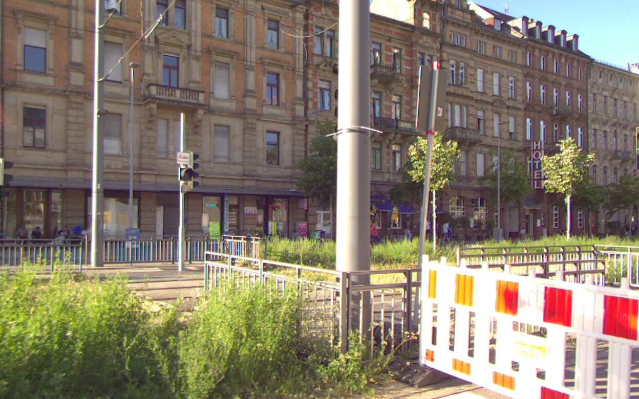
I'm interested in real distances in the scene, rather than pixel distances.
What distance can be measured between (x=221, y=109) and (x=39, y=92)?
10864mm

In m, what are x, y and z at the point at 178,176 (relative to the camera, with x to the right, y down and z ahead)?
(-8.74, -1.39, 30.49)

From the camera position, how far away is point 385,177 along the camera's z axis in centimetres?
4098

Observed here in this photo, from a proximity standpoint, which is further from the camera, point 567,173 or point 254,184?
point 254,184

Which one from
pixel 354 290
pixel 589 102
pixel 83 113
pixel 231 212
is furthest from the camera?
pixel 589 102

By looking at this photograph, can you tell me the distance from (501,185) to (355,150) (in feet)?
127

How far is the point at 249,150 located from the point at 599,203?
40074 mm

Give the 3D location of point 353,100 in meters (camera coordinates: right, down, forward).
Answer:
(0.33, -0.96, 5.20)

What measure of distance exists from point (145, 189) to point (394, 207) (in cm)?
2143

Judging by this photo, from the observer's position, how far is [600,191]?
55.3 m

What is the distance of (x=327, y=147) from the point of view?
3112cm

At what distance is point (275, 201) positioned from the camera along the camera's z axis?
3515 cm

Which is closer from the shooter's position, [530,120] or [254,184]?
[254,184]

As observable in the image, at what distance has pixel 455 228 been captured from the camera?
45785 millimetres

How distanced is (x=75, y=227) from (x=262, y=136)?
13.6 metres

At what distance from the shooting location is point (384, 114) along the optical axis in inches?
1626

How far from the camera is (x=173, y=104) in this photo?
97.7ft

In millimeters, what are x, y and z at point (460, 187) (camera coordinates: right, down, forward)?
(12273, -958, 46174)

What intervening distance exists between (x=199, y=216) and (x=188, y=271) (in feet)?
59.9

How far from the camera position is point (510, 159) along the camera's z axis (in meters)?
42.9

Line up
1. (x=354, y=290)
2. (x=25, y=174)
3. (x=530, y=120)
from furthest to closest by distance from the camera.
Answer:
(x=530, y=120) > (x=25, y=174) > (x=354, y=290)

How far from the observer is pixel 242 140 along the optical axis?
3317 cm

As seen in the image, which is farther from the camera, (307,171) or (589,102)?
(589,102)
